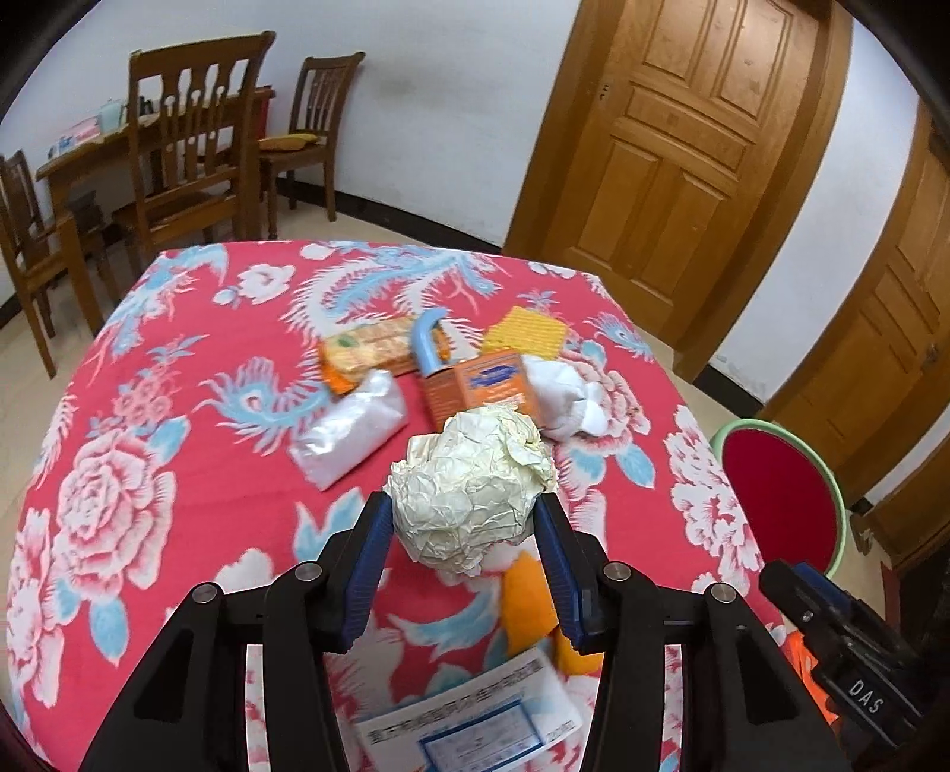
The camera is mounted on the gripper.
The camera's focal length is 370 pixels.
Q: In the OpenGL convention, where the camera looks down the negative z axis, which object has a z value nearer to zero, the silver pouch at (x=351, y=428) or the crumpled cream paper ball at (x=468, y=486)?
A) the silver pouch B) the crumpled cream paper ball
A: B)
Q: Drawing a vertical line through the silver pouch at (x=351, y=428), how many of the yellow sponge at (x=528, y=332) and the silver pouch at (x=351, y=428) lie strictly to its right in the picture: none or one?
A) none B) one
A: B)
